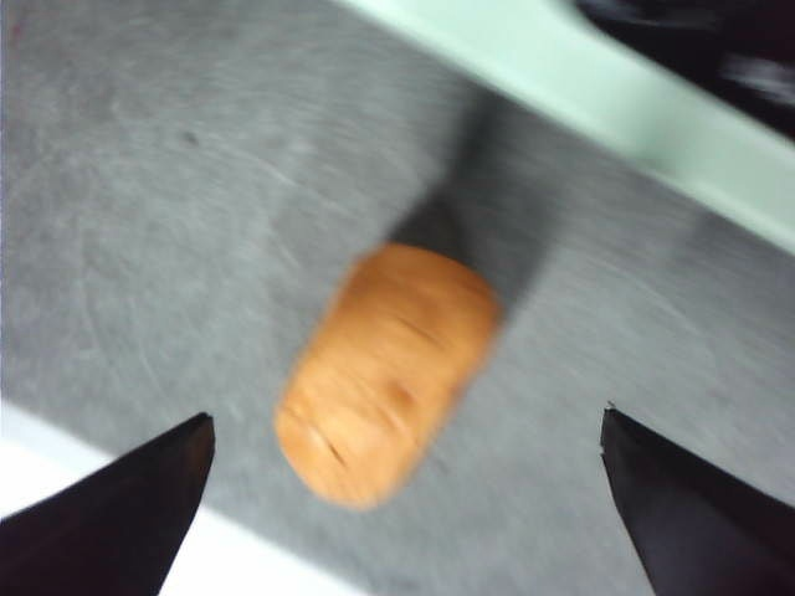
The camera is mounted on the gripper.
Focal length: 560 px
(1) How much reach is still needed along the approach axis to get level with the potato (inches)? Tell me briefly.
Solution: Along the gripper's pointing direction, the potato lies ahead of the fingertips by 1.2 inches.
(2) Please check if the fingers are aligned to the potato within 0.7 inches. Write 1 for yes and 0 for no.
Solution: 1
